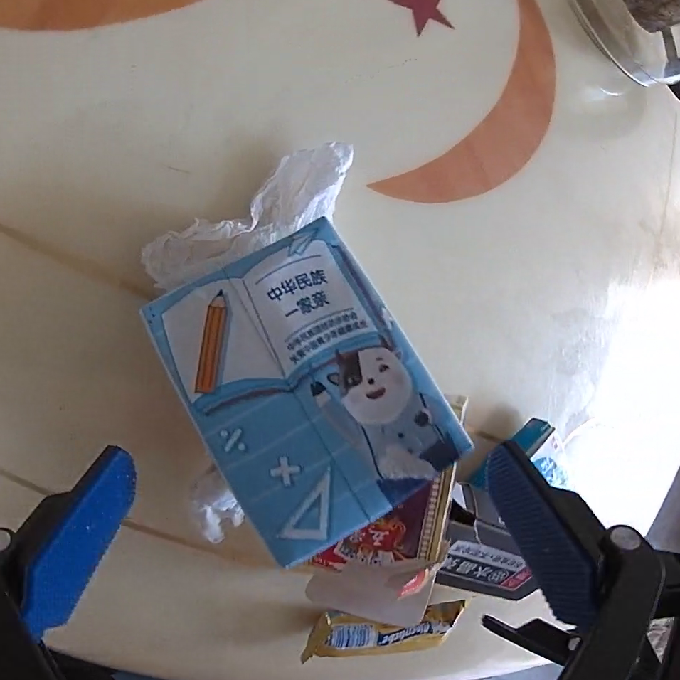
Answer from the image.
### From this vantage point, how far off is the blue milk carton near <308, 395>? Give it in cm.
11.2 cm.

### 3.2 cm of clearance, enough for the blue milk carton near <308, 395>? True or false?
False.

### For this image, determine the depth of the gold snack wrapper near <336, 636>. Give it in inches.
7.3 in.

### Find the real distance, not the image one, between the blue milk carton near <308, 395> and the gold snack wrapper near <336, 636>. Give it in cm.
16.1 cm.

